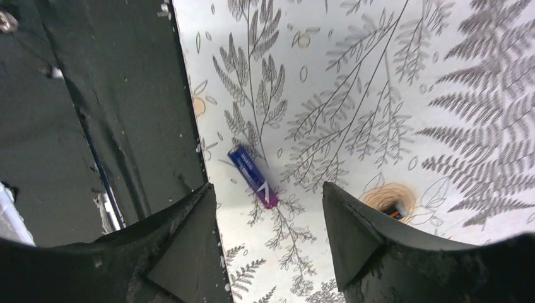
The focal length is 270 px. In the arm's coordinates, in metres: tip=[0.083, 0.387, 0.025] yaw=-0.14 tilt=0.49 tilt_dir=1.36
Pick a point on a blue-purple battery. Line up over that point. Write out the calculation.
Blue-purple battery: at (238, 154)
Spot straight below the gripper: (267, 171)
Gap right in the image ≈ -0.017 m
Gap up in the image ≈ 0.012 m
Image right, in the arm's axes = (cos(yaw), sin(yaw)) = (cos(-0.14), sin(-0.14)) = (0.990, -0.140)
Image up, in the arm's axes = (-sin(yaw), cos(yaw)) = (0.140, 0.990)
Move = gap right × image right + gap up × image up = -0.017 × (0.990, -0.140) + 0.012 × (0.140, 0.990) = (-0.015, 0.014) m
New position = tip + move = (0.083, 0.387) + (-0.015, 0.014) = (0.068, 0.401) m
Distance to move = √((-0.015)² + 0.014²) = 0.021 m
Lined up already (within 0.02 m)? 0.021 ≥ 0.02, so no
